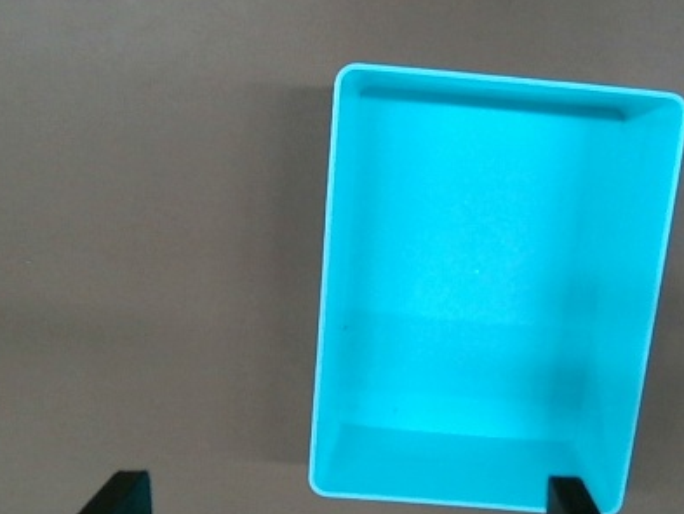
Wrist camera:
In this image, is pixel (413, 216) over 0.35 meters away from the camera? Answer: Yep
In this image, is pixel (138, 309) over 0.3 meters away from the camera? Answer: Yep
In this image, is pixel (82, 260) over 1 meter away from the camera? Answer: Nope
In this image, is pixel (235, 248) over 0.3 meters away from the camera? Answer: Yep
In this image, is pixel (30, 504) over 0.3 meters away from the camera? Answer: Yep
